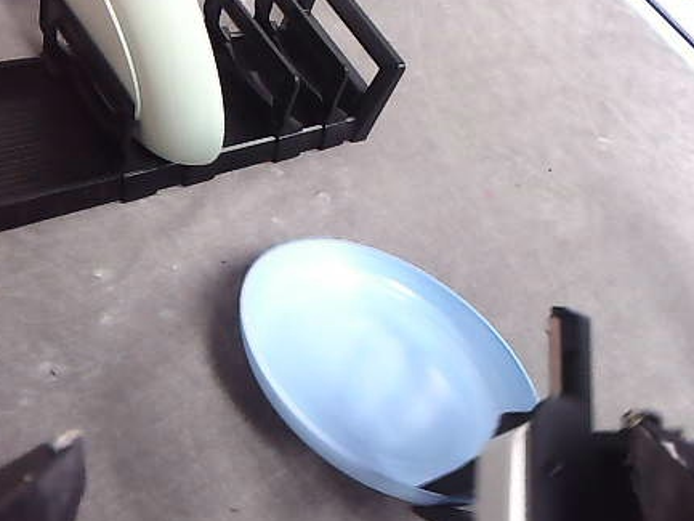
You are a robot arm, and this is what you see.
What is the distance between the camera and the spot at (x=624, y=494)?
The camera's distance to the spot at (x=624, y=494) comes out to 0.251 m.
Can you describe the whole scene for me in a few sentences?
A light blue, shallow plate is tilted above or on a grayish-brown surface, with a dark gripper at its lower right edge. Behind it, at the top left, a black rack with upright dividers holds a pale greenish-white dish standing on its edge.
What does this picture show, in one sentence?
It shows a dark gripper at the edge of a light blue plate, near a black rack that holds a pale dish upright.
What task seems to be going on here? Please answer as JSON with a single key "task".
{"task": "handling a light blue plate, possibly to place it in the black dish rack"}
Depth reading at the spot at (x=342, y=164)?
Looking through the camera, the spot at (x=342, y=164) is about 0.573 m away.
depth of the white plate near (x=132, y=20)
The range from the camera to the white plate near (x=132, y=20) is 0.351 m.
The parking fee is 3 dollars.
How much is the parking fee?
The parking fee is 3 dollars.
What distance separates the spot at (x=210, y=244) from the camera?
The range from the camera to the spot at (x=210, y=244) is 0.478 m.
